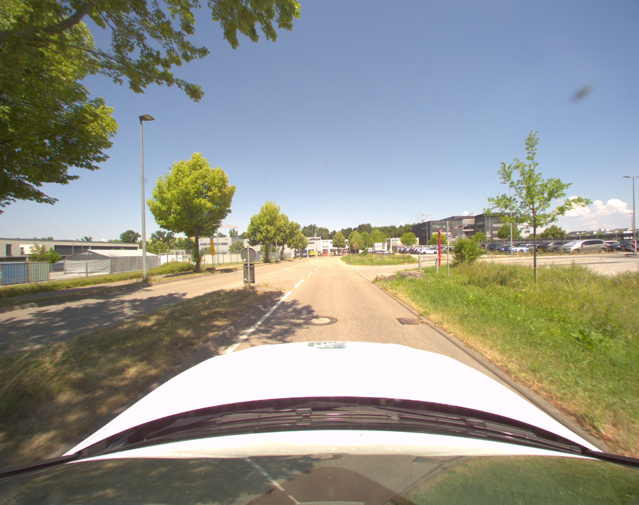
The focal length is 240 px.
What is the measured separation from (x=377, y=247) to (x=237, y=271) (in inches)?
619

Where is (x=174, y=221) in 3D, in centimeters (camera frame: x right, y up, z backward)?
(-907, 174, -1447)

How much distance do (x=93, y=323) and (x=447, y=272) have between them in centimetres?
1380

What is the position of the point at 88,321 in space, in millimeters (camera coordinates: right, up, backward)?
(-5279, -1562, -5357)

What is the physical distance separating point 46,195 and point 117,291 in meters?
4.00

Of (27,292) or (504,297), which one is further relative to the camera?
(27,292)

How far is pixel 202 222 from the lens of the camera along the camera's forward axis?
55.2 ft

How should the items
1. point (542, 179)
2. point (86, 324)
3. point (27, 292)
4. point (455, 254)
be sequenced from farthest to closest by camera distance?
point (455, 254) → point (27, 292) → point (542, 179) → point (86, 324)

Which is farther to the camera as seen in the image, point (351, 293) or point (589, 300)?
point (351, 293)

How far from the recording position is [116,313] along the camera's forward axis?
6.13 metres

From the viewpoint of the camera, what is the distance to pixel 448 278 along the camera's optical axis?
946cm

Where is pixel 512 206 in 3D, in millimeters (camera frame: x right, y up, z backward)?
(5879, 1370, -7472)

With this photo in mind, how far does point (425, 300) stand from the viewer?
653 centimetres

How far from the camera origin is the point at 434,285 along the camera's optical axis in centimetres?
862

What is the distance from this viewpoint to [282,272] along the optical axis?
766 inches

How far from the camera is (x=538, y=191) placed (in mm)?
7591

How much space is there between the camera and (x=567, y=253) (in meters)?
25.6

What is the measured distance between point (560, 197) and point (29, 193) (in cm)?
1637

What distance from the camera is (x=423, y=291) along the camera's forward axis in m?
7.99

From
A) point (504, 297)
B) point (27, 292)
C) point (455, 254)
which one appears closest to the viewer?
point (504, 297)

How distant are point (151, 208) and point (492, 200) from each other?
16.7 m

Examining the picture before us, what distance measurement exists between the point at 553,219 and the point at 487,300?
321cm

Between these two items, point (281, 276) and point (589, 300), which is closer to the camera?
point (589, 300)
